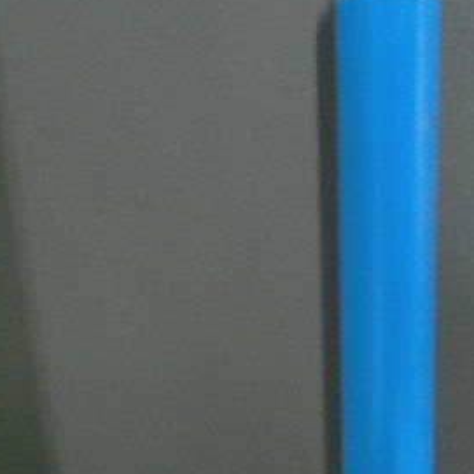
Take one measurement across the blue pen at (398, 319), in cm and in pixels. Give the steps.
Actual size ≈ 1.5 cm
Endpoints: (340, 319), (434, 319)
Apparent size = 434 - 340 = 94 px
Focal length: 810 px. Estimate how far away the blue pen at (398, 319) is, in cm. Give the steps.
Depth = focal length × actual size / apparent size = 810 × 1.5 / 94 = 12.9 cm
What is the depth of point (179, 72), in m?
0.130
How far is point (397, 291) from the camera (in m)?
0.122
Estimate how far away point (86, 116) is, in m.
0.131
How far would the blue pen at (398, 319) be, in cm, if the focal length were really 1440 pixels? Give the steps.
Depth = focal length × actual size / apparent size = 1440 × 1.5 / 94 = 23.0 cm
